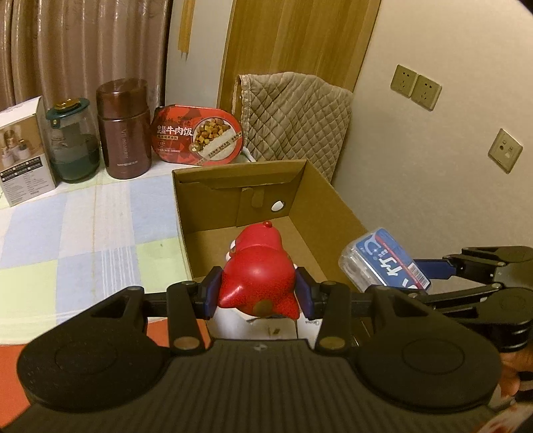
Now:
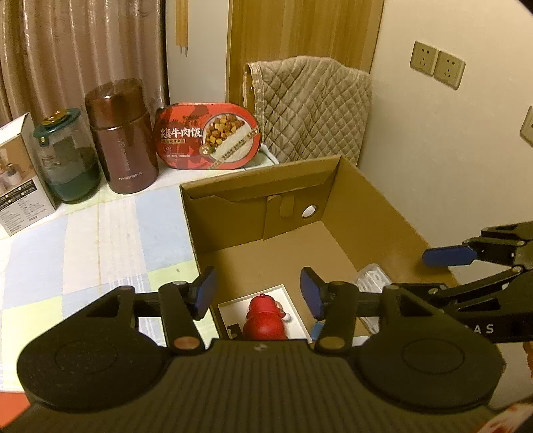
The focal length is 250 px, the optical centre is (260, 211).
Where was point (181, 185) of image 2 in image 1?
[173, 171]
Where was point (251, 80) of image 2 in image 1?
[240, 90]
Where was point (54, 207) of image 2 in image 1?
[55, 184]
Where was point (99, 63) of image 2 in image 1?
[103, 56]
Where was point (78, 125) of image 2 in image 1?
[87, 113]
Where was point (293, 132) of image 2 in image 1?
[274, 139]
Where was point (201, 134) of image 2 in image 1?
[192, 133]
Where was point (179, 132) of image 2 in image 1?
[173, 130]
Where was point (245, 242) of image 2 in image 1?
[220, 227]
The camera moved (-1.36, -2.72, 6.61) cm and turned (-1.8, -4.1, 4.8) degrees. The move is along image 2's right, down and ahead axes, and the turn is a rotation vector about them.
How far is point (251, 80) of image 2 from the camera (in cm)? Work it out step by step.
Match in image 1: (240, 90)
Lens distortion: too large to triangulate
Depth ≈ 49.4 cm
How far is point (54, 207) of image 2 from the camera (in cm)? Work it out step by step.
Match in image 1: (55, 184)
Lens distortion: too large to triangulate
Depth ≈ 36.7 cm
